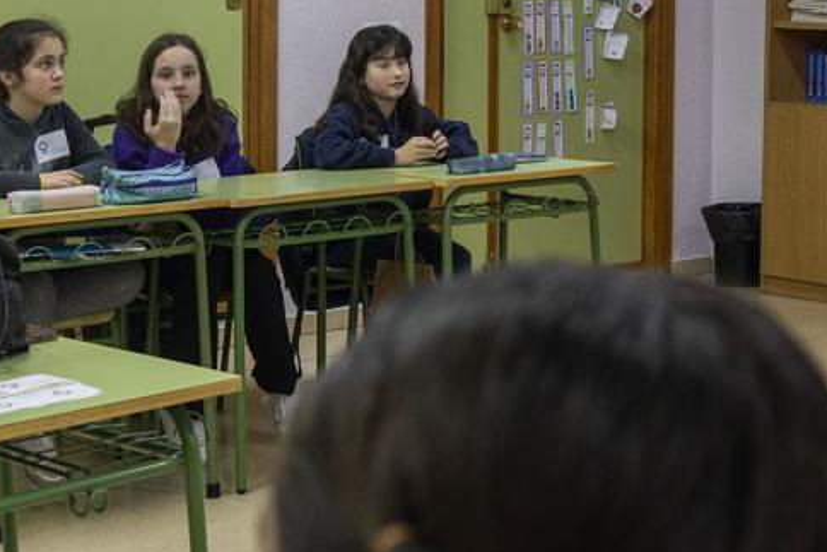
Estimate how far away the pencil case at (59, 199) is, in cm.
432.8
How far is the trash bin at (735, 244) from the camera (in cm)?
739.5
